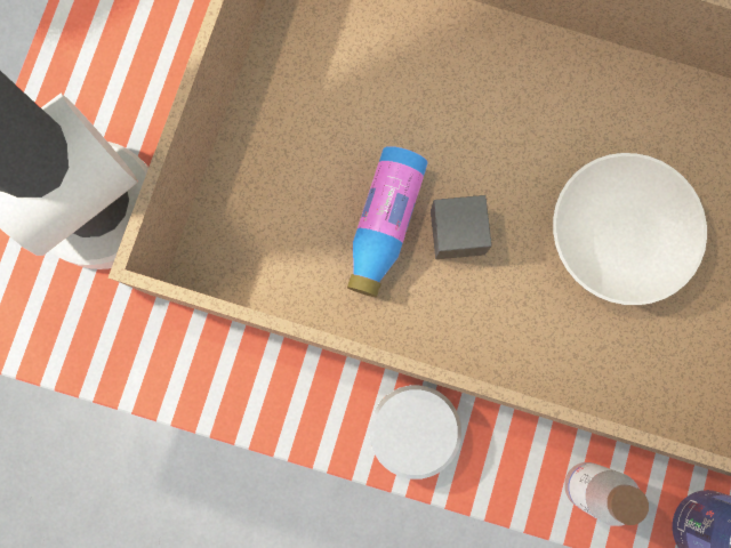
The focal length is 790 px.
i need the depth for the block at pixel (460, 227)
Answer in cm.

72.7 centimetres

Range to the bottle at pixel (385, 217) in cm?

73.4 centimetres

Estimate how far from the lens the can at pixel (415, 432) is. Answer in cm.

71.8 centimetres

